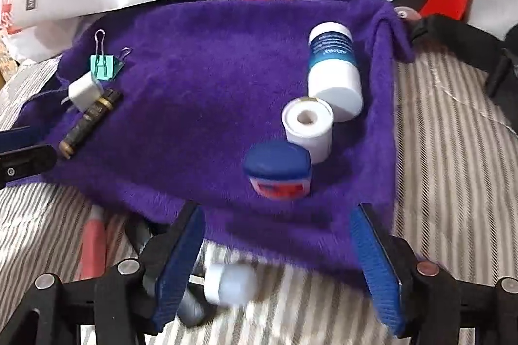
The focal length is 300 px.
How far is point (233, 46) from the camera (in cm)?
27.6
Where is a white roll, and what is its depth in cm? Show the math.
Location: (308, 118)
Edges: (285, 130), (331, 130)
Apparent size = 331 - 285 = 46 px
Physical size ~ 2.6 cm
Depth = focal length * physical size / apparent size = 300 * 2.6 / 46 = 17.0 cm
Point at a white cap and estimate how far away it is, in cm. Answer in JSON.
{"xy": [229, 285], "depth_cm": 13.2}
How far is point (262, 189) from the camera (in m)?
0.17
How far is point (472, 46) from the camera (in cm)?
22.1
